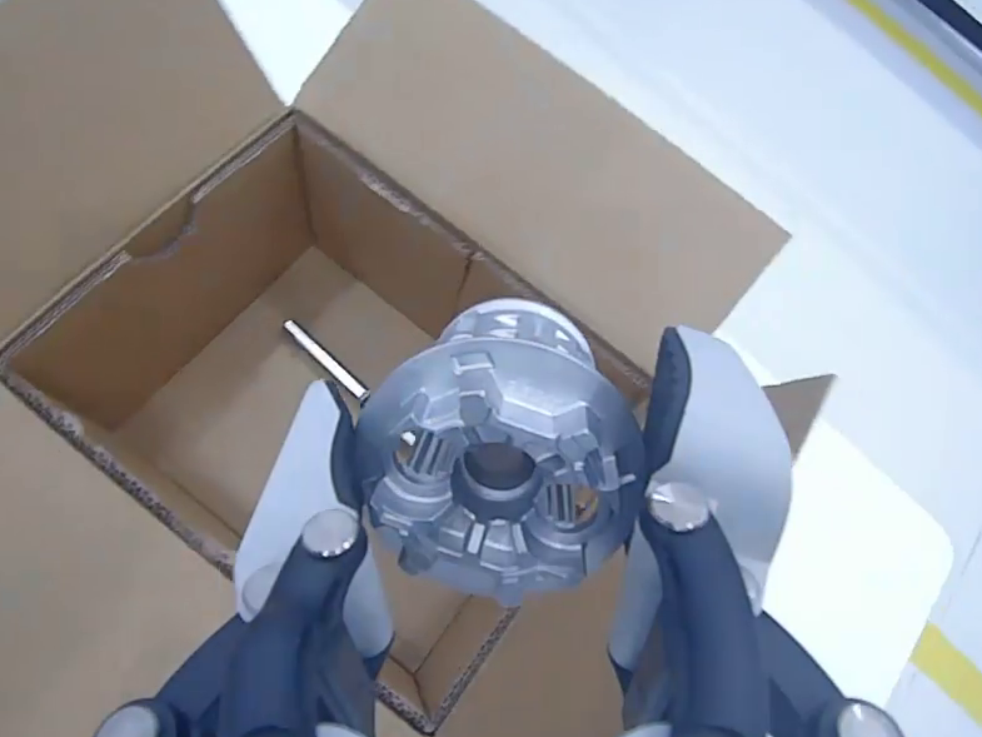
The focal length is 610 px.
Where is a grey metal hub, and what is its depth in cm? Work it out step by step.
Pixel: (475, 467)
Edge pixels: (419, 354), (586, 574)
Span in the image = √((586 - 419)² + (574 - 354)²) = 276 px
Physical span ≈ 5.5 cm
Distance from the camera = focal length · physical span / span in the image = 610 · 5.5 / 276 = 12.2 cm
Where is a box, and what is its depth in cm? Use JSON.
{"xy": [86, 183], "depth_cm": 31.3}
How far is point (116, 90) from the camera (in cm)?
31.0
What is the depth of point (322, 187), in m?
0.431
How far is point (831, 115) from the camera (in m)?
1.682
